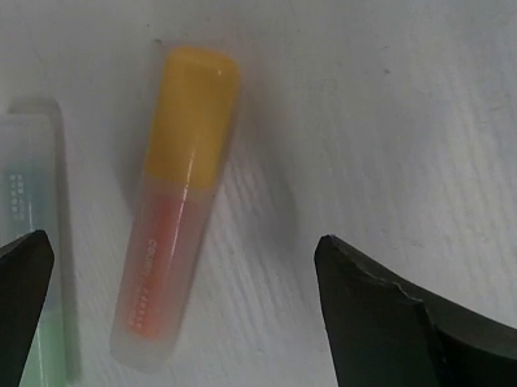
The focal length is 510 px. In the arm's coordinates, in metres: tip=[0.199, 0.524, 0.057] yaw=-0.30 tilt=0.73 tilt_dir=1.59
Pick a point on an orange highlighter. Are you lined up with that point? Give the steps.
Orange highlighter: pixel (175, 211)
Where the gripper would land if lowered straight down: (200, 230)
Error right in the image ≈ -0.006 m
Error up in the image ≈ 0.006 m
Image right, in the arm's axes = (cos(yaw), sin(yaw)) = (cos(-0.30), sin(-0.30)) = (0.955, -0.296)
Image up, in the arm's axes = (-sin(yaw), cos(yaw)) = (0.296, 0.955)
Move = error right × image right + error up × image up = -0.006 × (0.955, -0.296) + 0.006 × (0.296, 0.955) = (-0.004, 0.008) m
Target = tip + move = (0.199, 0.524) + (-0.004, 0.008) = (0.195, 0.532) m
Distance to move = √((-0.004)² + 0.008²) = 0.009 m
Lined up (within 0.02 m)? 0.009 < 0.02, so yes
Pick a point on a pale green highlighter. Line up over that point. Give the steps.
Pale green highlighter: pixel (45, 361)
Where the gripper would land if lowered straight down: (200, 230)
Error right in the image ≈ -0.061 m
Error up in the image ≈ -0.059 m
Image right, in the arm's axes = (cos(yaw), sin(yaw)) = (cos(-0.30), sin(-0.30)) = (0.955, -0.296)
Image up, in the arm's axes = (-sin(yaw), cos(yaw)) = (0.296, 0.955)
Move = error right × image right + error up × image up = -0.061 × (0.955, -0.296) + (-0.059) × (0.296, 0.955) = (-0.076, -0.038) m
Target = tip + move = (0.199, 0.524) + (-0.076, -0.038) = (0.123, 0.486) m
Distance to move = √((-0.076)² + (-0.038)²) = 0.085 m
Lined up before moving (within 0.02 m)? 0.085 ≥ 0.02, so no
